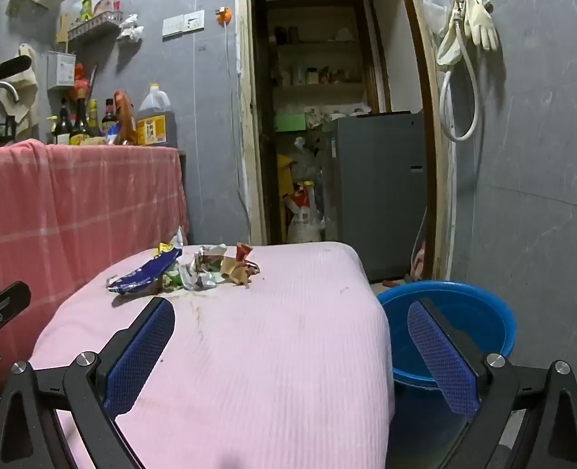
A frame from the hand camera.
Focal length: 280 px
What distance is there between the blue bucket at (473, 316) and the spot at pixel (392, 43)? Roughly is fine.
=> The vector from the blue bucket at (473, 316) to the spot at pixel (392, 43) has a length of 183cm.
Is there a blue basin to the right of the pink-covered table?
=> Yes, a blue basin is to the right of the table.
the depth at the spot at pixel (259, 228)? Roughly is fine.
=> The distance from the camera to the spot at pixel (259, 228) is 97cm.
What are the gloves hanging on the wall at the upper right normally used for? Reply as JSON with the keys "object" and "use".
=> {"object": "gloves", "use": "protecting the hands during cleaning or other work"}
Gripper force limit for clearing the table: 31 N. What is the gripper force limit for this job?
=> 31 N
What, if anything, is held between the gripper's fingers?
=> Nothing
